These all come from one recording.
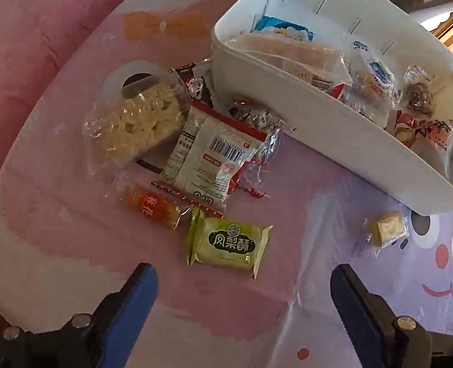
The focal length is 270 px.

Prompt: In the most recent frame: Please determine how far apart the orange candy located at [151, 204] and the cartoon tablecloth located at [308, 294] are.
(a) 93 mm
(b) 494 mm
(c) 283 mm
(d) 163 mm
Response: (d) 163 mm

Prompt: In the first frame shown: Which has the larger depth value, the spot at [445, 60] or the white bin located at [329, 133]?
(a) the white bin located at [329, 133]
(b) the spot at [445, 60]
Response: (b) the spot at [445, 60]

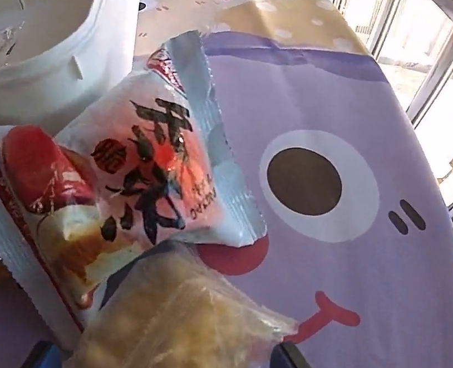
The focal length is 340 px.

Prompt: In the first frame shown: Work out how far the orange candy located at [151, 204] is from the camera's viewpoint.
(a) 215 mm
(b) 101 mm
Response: (a) 215 mm

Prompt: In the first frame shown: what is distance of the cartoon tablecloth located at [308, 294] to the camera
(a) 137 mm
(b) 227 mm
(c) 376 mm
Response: (b) 227 mm

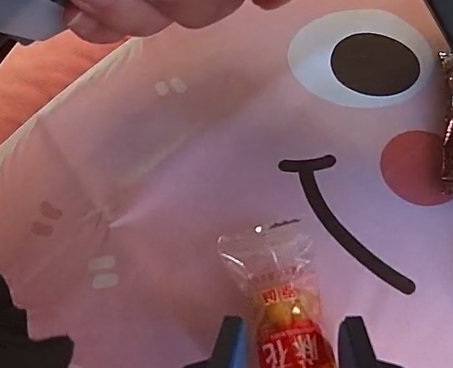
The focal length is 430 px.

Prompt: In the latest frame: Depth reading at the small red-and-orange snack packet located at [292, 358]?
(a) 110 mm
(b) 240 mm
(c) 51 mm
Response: (a) 110 mm

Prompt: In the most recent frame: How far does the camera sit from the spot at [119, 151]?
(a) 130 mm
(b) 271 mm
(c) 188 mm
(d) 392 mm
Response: (c) 188 mm

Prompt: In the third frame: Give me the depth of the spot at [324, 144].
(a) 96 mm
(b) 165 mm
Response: (b) 165 mm

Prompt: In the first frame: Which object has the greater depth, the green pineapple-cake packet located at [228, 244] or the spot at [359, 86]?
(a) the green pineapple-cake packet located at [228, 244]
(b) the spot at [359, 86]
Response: (b) the spot at [359, 86]

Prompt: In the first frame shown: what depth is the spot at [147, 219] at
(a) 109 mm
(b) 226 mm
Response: (b) 226 mm

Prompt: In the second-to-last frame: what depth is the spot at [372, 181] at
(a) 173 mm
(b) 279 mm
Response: (a) 173 mm

